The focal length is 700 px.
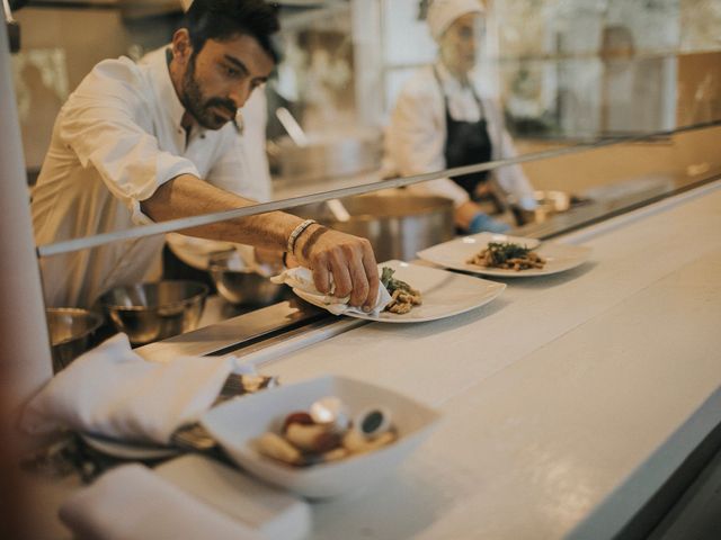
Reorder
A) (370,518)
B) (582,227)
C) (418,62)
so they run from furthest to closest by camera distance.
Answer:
(418,62)
(582,227)
(370,518)

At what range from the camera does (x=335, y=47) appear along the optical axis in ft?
12.1

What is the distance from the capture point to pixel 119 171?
40.6 inches

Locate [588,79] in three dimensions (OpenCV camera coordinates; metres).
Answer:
(1.00, -0.83, 3.07)

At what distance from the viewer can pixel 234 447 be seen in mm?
562

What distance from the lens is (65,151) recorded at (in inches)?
46.9

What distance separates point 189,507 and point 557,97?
10.0ft

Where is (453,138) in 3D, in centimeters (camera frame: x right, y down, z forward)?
(33, -47, 249)

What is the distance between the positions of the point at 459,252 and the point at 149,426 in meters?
0.79

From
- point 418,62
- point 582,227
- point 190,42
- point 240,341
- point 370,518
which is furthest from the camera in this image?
point 418,62

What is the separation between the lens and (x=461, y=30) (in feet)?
7.34

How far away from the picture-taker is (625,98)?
2975 millimetres

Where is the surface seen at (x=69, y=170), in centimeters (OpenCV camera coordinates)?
(-52, -18, 125)

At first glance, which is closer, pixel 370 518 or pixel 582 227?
pixel 370 518

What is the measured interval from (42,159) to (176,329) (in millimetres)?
415

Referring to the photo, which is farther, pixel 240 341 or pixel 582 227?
pixel 582 227

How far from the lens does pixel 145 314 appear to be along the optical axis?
3.66ft

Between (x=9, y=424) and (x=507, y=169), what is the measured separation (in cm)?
209

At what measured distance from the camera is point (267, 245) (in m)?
1.06

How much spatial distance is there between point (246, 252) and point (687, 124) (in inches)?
69.1

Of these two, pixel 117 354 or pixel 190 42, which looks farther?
pixel 190 42

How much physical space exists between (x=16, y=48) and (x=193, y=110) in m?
0.30

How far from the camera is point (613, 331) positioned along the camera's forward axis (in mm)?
968
